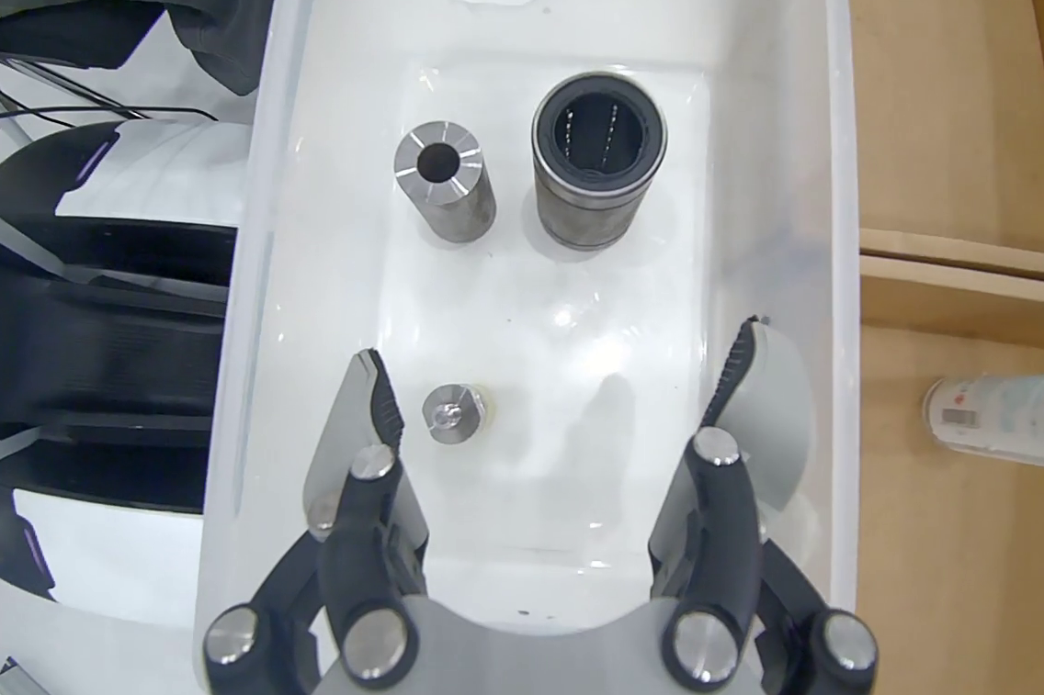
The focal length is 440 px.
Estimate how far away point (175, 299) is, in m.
0.516
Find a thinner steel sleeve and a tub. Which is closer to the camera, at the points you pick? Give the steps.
Thinner steel sleeve: at (447, 189), depth ≈ 18.3 cm
Tub: at (843, 151), depth ≈ 13.8 cm
Comparison: 13.8 < 18.3
Closer to the camera: tub
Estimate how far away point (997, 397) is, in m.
0.183
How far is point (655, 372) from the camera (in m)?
0.228
